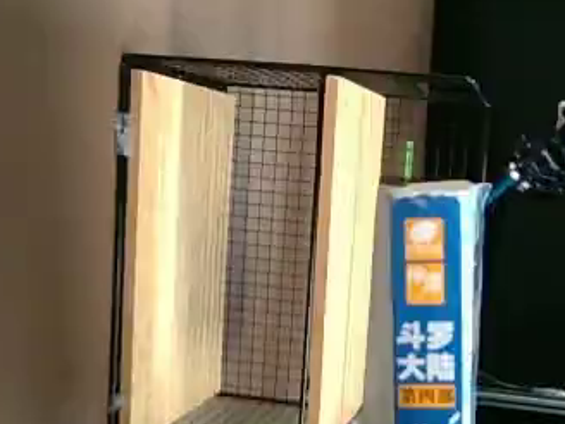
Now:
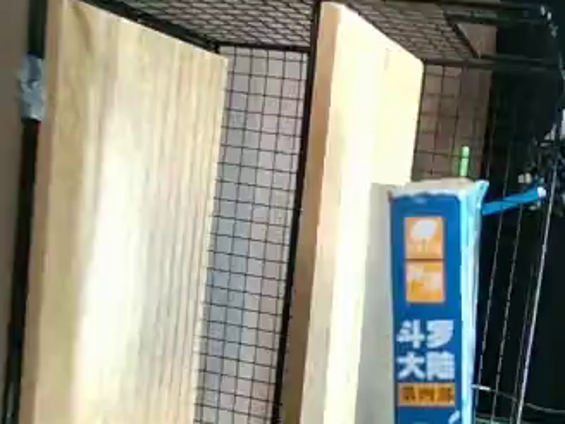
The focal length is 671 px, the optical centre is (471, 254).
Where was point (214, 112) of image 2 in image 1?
[228, 137]
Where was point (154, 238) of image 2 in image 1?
[194, 235]
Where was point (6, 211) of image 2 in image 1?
[109, 221]
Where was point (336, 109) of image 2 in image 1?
[338, 145]
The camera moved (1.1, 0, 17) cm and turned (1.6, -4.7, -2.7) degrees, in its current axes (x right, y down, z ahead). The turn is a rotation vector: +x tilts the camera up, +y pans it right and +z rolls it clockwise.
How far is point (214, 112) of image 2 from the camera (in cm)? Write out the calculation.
Same point in image 1: (228, 137)
Lens distortion: small
Corrected for the turn = (228, 137) rotated by (-1.6, 4.7, 2.7) degrees = (295, 149)
Disparity in x = 295 − 214 = 81 px
Pixels from centre = 295 − 471 = -176 px
Depth = (focal length × move right − pixels from centre × move ahead) / disparity = (671 × 1.1 − (-176) × 17) / 81 = (738.1 − (-2992)) / 81 = 3730.1 / 81 = 46.1 cm
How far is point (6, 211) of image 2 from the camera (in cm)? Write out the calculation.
Same point in image 1: (109, 221)
Lens distortion: too large to triangulate
Depth ≈ 32.3 cm
